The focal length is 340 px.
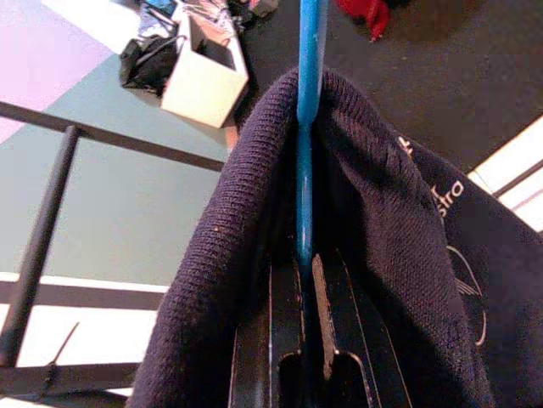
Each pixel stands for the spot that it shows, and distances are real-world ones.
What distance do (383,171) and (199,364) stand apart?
64 millimetres

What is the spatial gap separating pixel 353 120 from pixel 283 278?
0.044 metres

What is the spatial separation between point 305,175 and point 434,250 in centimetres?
4.0

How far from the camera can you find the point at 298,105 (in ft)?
0.279

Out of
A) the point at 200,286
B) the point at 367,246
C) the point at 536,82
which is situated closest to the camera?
the point at 200,286

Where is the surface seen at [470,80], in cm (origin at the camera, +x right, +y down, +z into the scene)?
(52.6, -30.8, 89.4)

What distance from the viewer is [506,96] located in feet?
2.737

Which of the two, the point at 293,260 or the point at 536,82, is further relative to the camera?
the point at 536,82

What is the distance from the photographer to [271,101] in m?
0.084

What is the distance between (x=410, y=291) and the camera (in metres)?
0.090

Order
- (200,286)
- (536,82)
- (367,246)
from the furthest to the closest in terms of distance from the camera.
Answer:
1. (536,82)
2. (367,246)
3. (200,286)

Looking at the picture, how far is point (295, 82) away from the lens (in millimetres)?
85

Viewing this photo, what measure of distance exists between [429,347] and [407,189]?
4.0 cm

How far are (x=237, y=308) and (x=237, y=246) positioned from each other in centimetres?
1.3

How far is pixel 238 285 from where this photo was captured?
0.239ft

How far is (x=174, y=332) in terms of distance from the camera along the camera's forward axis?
0.071 meters

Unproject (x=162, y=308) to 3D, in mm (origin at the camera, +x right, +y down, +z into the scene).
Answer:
(-23, 24, 74)

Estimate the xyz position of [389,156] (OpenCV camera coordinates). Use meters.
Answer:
(0.032, -0.011, 0.091)

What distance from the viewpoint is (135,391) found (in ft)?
0.228

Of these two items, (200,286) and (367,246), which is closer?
(200,286)

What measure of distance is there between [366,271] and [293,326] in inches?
1.32

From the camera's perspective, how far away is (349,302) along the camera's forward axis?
0.073 meters

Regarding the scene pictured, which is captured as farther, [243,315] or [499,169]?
[499,169]
